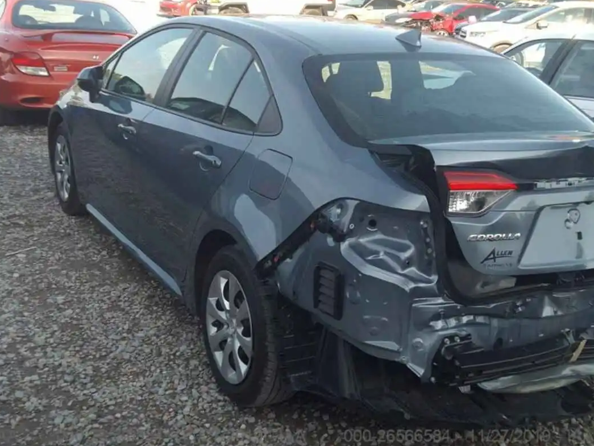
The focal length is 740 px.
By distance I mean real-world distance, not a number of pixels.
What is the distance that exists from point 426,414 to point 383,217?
0.74m

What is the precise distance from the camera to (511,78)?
3636 mm

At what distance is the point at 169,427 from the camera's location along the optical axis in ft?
10.4

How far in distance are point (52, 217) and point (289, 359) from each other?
3.41 meters

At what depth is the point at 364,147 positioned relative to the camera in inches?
108

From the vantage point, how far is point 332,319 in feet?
8.69

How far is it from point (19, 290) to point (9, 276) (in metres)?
0.24

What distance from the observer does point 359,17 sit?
88.3 ft

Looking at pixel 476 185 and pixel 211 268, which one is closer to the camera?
pixel 476 185

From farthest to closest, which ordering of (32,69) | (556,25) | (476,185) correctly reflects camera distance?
(556,25)
(32,69)
(476,185)

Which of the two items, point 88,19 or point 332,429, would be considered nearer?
point 332,429

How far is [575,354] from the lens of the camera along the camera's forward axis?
2712mm

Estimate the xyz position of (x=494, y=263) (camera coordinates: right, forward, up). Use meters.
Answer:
(0.66, 2.45, -0.14)

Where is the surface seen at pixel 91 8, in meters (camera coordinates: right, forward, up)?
(-2.54, 9.37, 2.66)

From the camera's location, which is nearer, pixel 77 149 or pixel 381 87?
pixel 381 87

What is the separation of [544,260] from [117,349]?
2.24 metres

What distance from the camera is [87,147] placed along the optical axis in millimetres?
4992

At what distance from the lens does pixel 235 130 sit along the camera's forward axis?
3333mm

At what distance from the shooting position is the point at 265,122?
3.16 metres

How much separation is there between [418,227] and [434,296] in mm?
239

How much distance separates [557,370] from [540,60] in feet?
15.1

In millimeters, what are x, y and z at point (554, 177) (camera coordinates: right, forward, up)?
(883, 2502, 155)

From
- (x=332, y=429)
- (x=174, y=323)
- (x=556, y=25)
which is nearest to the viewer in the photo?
(x=332, y=429)
